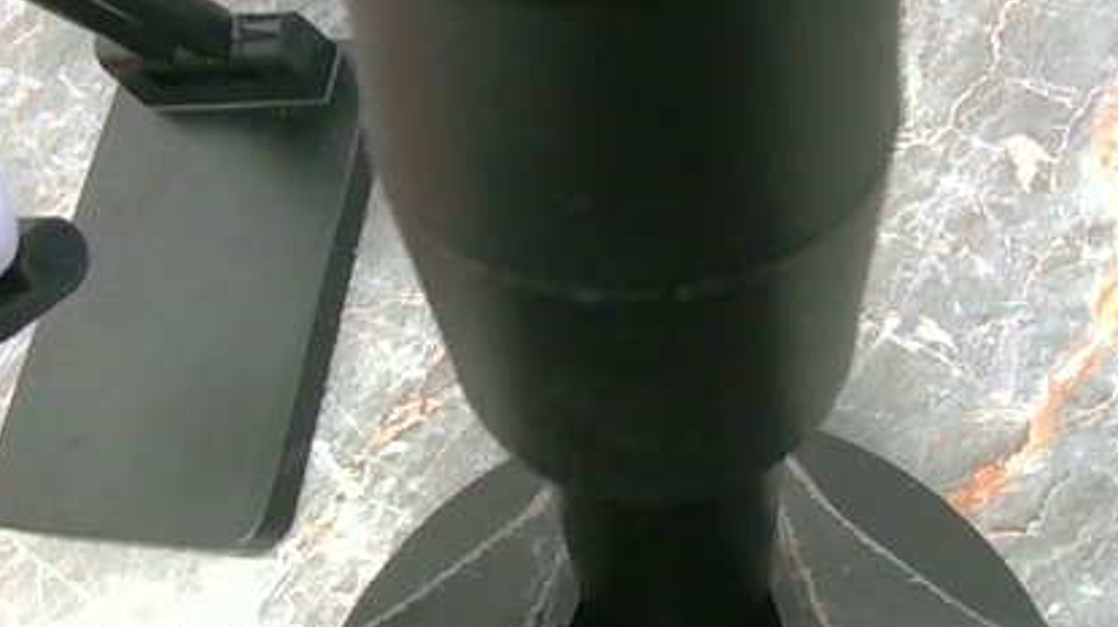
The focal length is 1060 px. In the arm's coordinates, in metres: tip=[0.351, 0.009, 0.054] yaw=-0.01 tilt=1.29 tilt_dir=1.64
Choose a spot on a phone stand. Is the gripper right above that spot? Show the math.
Phone stand: pixel (173, 380)
Spot straight below the gripper: (747, 511)
Error right in the image ≈ -0.118 m
Error up in the image ≈ 0.032 m
Image right, in the arm's axes = (cos(yaw), sin(yaw)) = (cos(-0.01), sin(-0.01)) = (1.000, -0.010)
Image up, in the arm's axes = (-sin(yaw), cos(yaw)) = (0.010, 1.000)
Move = error right × image right + error up × image up = -0.118 × (1.000, -0.010) + 0.032 × (0.010, 1.000) = (-0.118, 0.033) m
Goal = tip + move = (0.351, 0.009) + (-0.118, 0.033) = (0.233, 0.042) m
Distance to move = √((-0.118)² + 0.033²) = 0.123 m
Lined up (within 0.02 m)? 0.123 ≥ 0.02, so no
